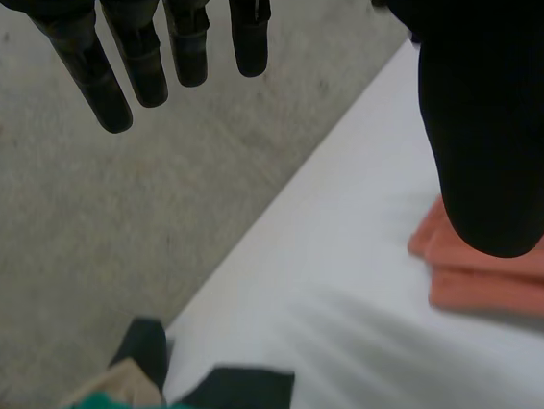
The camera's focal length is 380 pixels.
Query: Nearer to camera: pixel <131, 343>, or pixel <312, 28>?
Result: pixel <131, 343>
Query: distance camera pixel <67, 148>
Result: 58.5 cm
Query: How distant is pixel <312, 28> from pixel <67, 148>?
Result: 50.6 cm
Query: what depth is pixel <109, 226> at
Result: 61.3 cm
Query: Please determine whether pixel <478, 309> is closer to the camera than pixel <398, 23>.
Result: yes
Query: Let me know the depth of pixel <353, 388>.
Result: 27.0 cm
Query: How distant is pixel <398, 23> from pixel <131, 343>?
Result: 81.2 cm
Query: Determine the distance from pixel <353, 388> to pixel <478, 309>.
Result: 10.1 cm
